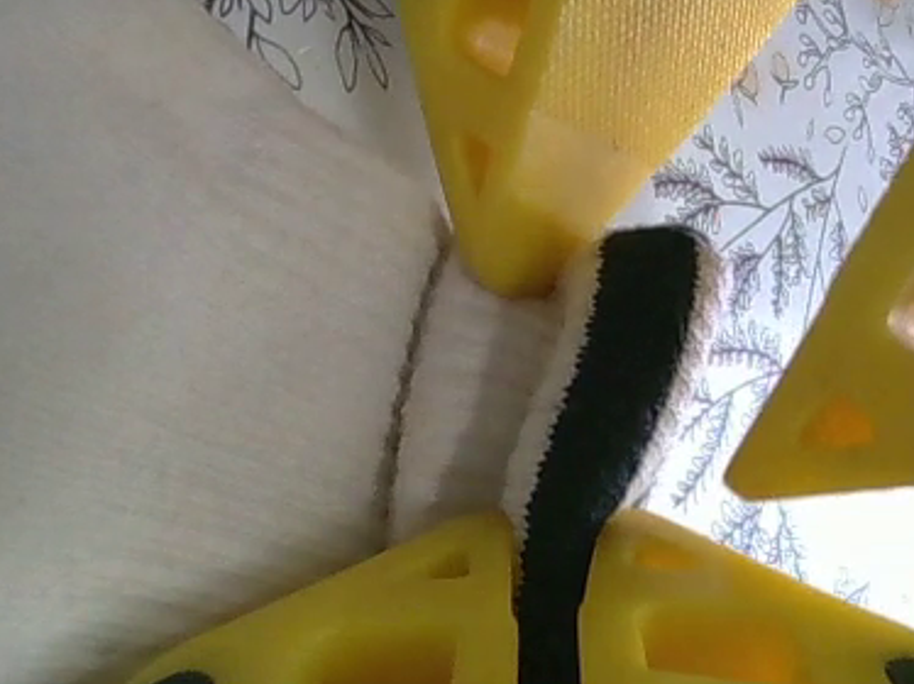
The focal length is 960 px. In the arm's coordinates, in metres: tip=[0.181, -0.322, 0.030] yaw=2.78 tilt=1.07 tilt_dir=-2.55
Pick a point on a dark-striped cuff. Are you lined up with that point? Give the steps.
Dark-striped cuff: pixel (617, 335)
Going straight down, the gripper lands at: (420, 563)
Gap right in the picture ≈ -0.002 m
Gap up in the picture ≈ 0.020 m
Picture right, in the arm's axes = (cos(yaw), sin(yaw)) = (cos(2.78), sin(2.78)) = (-0.935, 0.354)
Picture up, in the arm's axes = (-sin(yaw), cos(yaw)) = (-0.354, -0.935)
Move = gap right × picture right + gap up × picture up = -0.002 × (-0.935, 0.354) + 0.020 × (-0.354, -0.935) = (-0.005, -0.019) m
Goal = tip + move = (0.181, -0.322) + (-0.005, -0.019) = (0.176, -0.341) m
Length of the move = √((-0.005)² + (-0.019)²) = 0.01965 m
Lined up (within 0.02 m)? 0.01965 < 0.02, so yes
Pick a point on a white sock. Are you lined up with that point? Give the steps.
White sock: pixel (57, 362)
Going straight down, the gripper lands at: (420, 563)
Gap right in the picture ≈ -0.043 m
Gap up in the picture ≈ 0.016 m
Picture right, in the arm's axes = (cos(yaw), sin(yaw)) = (cos(2.78), sin(2.78)) = (-0.935, 0.354)
Picture up, in the arm's axes = (-sin(yaw), cos(yaw)) = (-0.354, -0.935)
Move = gap right × picture right + gap up × picture up = -0.043 × (-0.935, 0.354) + 0.016 × (-0.354, -0.935) = (0.035, -0.030) m
Goal = tip + move = (0.181, -0.322) + (0.035, -0.030) = (0.216, -0.352) m
Length of the move = √(0.035² + (-0.030)²) = 0.046 m
Lined up (within 0.02 m)? 0.046 ≥ 0.02, so no
